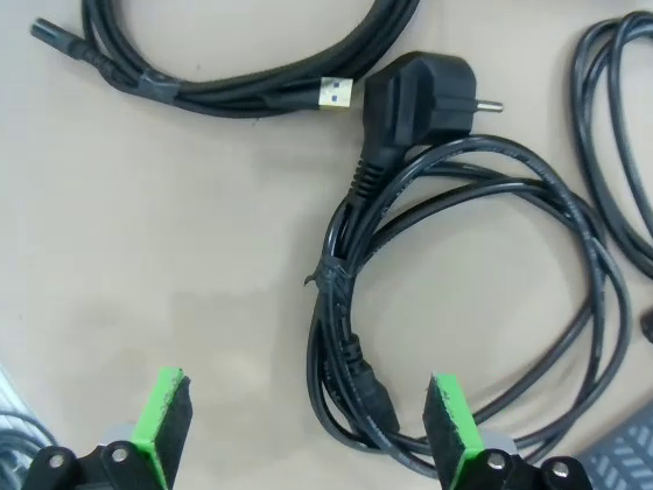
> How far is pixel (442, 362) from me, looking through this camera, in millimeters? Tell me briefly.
200 millimetres or so.
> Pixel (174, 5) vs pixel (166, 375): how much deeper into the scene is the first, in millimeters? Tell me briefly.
Something like 48 millimetres.
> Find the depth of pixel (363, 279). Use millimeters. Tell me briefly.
Somewhere near 193 millimetres.
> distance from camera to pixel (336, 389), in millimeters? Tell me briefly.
179 millimetres, roughly.
